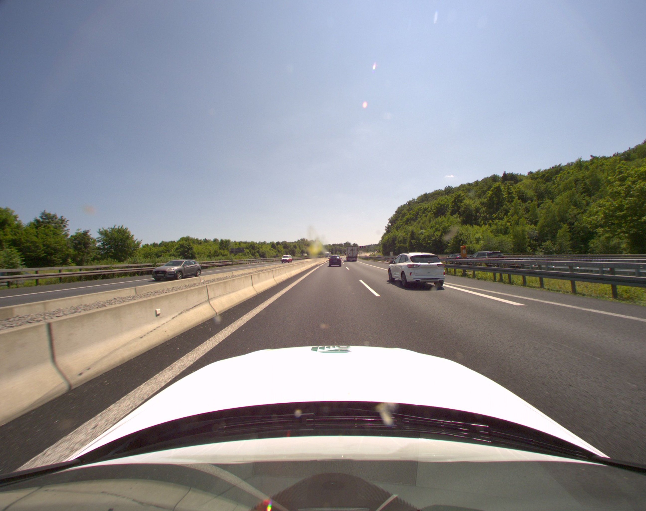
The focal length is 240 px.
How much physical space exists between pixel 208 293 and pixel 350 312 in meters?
3.79

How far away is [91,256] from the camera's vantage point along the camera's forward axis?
42635 millimetres

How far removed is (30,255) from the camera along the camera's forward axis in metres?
32.4

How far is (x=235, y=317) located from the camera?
603 centimetres

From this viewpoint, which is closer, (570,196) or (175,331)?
(175,331)

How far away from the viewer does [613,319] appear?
5.41m

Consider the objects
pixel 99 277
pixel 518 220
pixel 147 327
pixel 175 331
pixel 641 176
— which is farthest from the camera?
pixel 518 220

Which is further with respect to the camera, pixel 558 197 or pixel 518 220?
pixel 558 197

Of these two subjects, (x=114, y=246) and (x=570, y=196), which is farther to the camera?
(x=570, y=196)

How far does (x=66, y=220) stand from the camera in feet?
129

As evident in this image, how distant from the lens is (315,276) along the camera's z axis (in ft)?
59.1

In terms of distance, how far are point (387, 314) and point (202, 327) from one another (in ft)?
14.6

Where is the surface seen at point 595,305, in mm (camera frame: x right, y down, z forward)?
(7756, 1462, 6999)

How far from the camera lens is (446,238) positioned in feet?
224

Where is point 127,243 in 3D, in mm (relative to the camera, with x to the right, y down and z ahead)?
(-37803, -1962, 45699)

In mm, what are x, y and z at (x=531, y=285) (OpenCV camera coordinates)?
(9807, 1493, 11599)

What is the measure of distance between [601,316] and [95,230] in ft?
203

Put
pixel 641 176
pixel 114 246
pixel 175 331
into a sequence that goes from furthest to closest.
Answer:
pixel 114 246
pixel 641 176
pixel 175 331

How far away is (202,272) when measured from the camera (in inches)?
835

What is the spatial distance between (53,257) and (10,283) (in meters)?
27.6

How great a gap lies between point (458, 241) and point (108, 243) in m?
74.8

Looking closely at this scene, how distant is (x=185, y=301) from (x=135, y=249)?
54.7 metres

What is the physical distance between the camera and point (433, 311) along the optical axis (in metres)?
6.42
